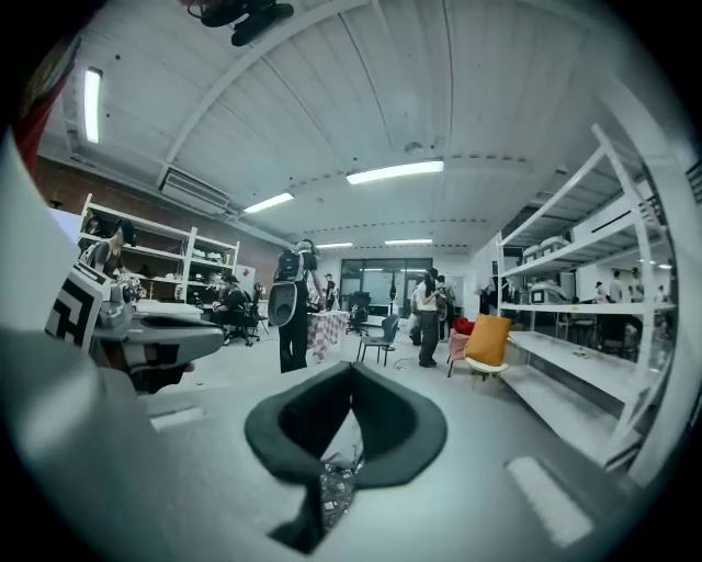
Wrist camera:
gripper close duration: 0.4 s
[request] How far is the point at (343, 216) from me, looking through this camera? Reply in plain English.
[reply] Looking through the camera, the point at (343, 216) is about 3.79 m away.
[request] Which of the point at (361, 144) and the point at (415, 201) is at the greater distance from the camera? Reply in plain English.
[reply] When the point at (361, 144) and the point at (415, 201) are compared by camera distance, the farther is the point at (415, 201).
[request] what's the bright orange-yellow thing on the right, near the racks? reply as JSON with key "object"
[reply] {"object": "chair"}
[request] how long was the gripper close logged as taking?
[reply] The gripper close was logged at 0.4 s.
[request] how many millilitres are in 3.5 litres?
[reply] There are 3500 millilitres in 3.5 litres.
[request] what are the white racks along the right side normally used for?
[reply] They're normally used for storing things on shelves.
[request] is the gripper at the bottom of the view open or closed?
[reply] Looks closed, tips touching
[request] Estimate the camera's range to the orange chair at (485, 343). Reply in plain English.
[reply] The orange chair at (485, 343) lies at roughly 1.32 m from the camera.
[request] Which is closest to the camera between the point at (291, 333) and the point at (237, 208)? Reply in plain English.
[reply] In the depth comparison of the point at (291, 333) and the point at (237, 208), the closer one is the point at (291, 333).
